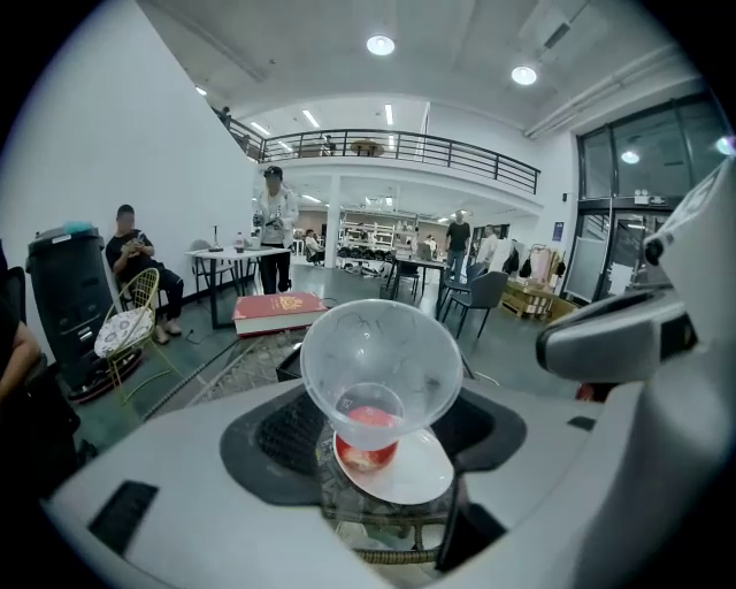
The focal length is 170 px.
1. For this image, determine the depth of the surface at [342, 358]. I need it in m.
0.09 meters
2. For this image, determine the depth of the surface at [396, 382]. I need it in m.
0.10 meters
3. Find the real distance, not the image one, between the surface at [396, 382] and the surface at [374, 162]. I need it in m.
4.42 meters
4. distance camera the surface at [374, 162]
I need it in m.
3.34 meters
5. What's the spatial distance between the surface at [352, 254] and the surface at [342, 358]? I need it in m.
4.35 meters
6. Say whether the surface at [352, 254] is located less than 3 meters from the camera that shot this.
no
